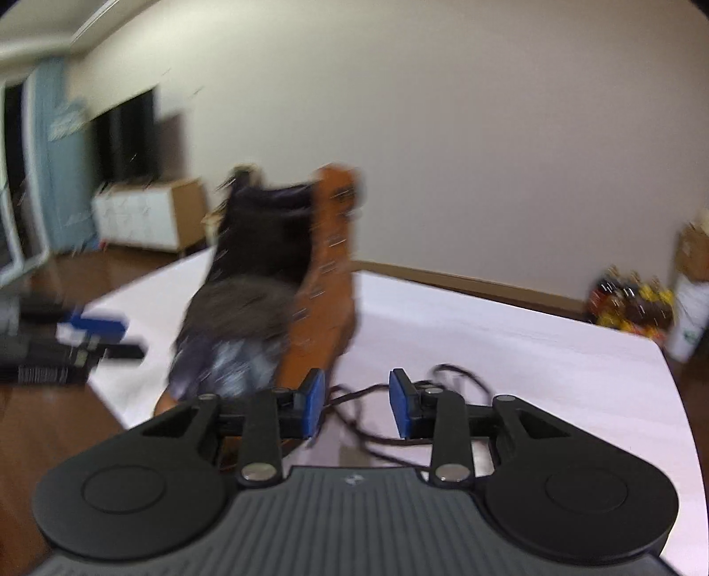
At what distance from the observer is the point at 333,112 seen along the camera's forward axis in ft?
5.31

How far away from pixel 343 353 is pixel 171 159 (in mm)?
2741

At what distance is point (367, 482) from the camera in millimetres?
57

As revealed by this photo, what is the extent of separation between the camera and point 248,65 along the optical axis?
5.325 ft

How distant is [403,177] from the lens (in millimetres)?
1653

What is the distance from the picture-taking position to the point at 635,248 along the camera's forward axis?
1.26 meters

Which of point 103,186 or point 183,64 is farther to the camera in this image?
point 103,186

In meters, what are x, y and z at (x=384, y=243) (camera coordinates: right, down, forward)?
(0.161, -0.341, 1.889)

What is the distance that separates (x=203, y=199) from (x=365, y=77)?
1.50 metres

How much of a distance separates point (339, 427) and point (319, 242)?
13.5cm

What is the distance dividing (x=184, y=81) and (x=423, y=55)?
70.44 inches

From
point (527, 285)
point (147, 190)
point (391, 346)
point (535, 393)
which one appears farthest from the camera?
point (147, 190)

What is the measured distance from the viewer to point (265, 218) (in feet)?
0.81

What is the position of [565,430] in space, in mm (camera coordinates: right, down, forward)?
(51, 31, 65)

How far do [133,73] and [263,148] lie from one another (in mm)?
1869

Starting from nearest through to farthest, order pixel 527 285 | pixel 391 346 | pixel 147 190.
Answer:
pixel 391 346 < pixel 527 285 < pixel 147 190

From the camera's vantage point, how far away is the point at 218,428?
76 mm

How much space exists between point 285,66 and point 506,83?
1.25m

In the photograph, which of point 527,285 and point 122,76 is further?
point 122,76

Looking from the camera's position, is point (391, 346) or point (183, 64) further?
point (183, 64)

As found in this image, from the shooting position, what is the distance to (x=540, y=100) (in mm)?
1165

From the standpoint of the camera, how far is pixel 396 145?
1585 millimetres

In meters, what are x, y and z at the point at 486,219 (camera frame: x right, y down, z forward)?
(0.675, -0.430, 1.581)
